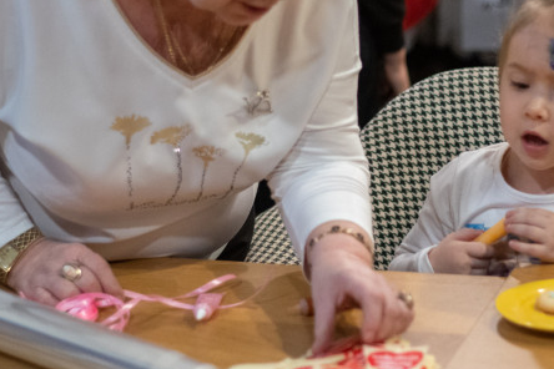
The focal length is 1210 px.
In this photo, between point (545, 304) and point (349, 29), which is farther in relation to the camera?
point (349, 29)

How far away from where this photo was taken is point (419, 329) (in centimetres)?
135

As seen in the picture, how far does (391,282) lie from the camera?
58.8 inches

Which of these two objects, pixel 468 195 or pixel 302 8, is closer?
pixel 302 8

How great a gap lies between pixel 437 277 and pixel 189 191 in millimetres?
350

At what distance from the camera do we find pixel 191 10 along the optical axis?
1508mm

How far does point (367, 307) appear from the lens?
1.31 meters

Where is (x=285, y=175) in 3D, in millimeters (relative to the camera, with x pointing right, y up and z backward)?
(11, 13, -1640)

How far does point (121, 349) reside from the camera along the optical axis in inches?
48.8

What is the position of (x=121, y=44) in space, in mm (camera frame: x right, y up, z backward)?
(-189, 172, -1487)

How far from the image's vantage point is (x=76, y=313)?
4.70ft

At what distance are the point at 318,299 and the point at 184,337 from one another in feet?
0.52

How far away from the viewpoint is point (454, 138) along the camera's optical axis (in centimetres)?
214

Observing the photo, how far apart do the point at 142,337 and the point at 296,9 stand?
0.47 meters

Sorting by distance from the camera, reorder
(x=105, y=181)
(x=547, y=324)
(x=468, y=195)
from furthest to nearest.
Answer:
(x=468, y=195) → (x=105, y=181) → (x=547, y=324)

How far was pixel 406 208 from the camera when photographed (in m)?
2.16

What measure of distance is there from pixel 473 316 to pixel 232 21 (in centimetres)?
44

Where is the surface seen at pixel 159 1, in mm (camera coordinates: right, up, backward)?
(-145, 226, -1498)

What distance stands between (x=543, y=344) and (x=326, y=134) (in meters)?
0.48

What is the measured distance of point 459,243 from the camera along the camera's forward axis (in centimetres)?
165

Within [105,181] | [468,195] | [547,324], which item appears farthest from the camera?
[468,195]

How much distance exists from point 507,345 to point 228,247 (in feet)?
2.08
